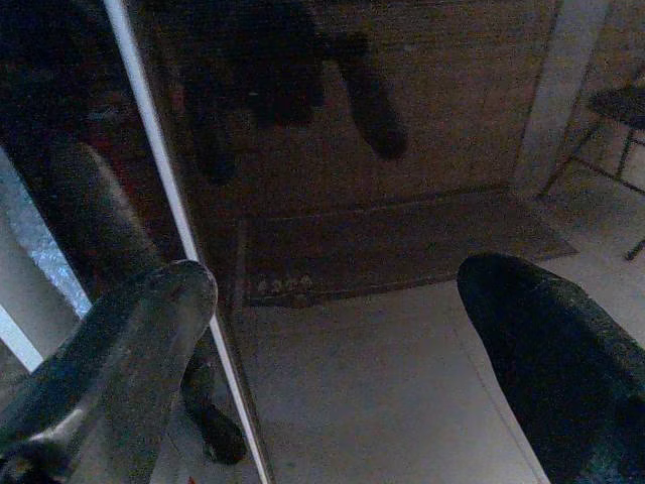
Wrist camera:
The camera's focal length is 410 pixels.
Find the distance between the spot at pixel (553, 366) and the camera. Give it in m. 0.068m
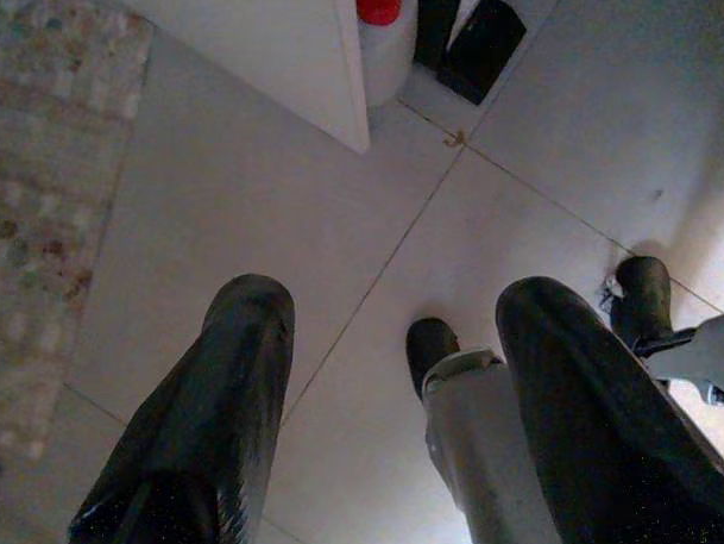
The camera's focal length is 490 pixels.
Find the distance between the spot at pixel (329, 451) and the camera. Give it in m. 0.633m
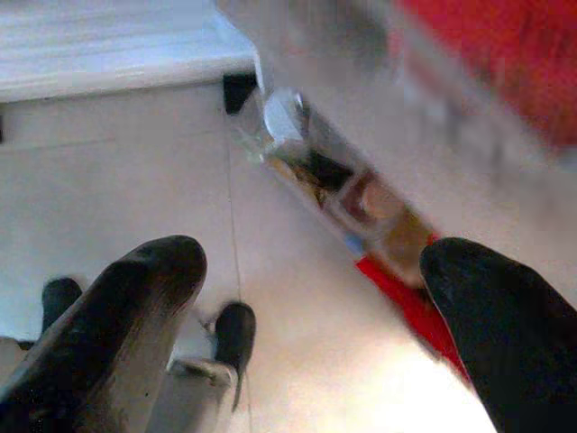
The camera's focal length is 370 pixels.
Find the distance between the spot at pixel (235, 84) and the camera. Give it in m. 0.637m
